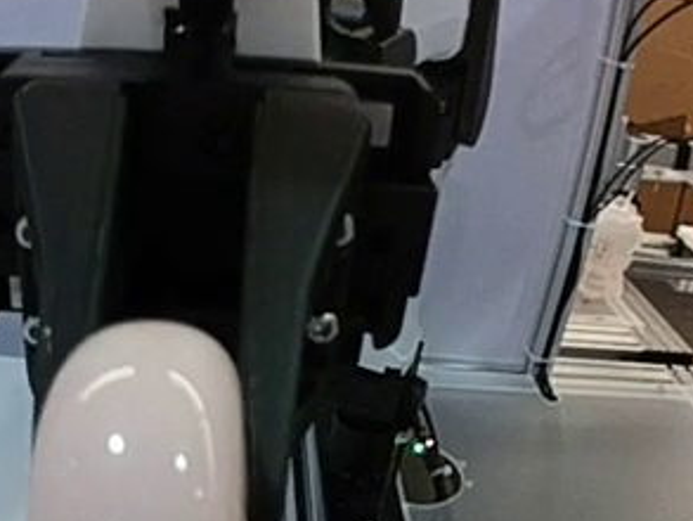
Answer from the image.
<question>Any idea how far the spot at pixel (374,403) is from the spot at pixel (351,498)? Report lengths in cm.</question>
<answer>8.8 cm</answer>
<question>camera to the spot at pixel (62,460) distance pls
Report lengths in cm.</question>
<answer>6.6 cm</answer>
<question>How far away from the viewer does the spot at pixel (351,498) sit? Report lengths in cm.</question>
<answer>69.0 cm</answer>
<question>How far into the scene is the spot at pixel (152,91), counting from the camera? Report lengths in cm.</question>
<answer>14.2 cm</answer>
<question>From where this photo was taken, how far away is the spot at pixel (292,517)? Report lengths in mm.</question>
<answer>684 mm</answer>
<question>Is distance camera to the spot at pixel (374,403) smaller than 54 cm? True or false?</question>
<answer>false</answer>
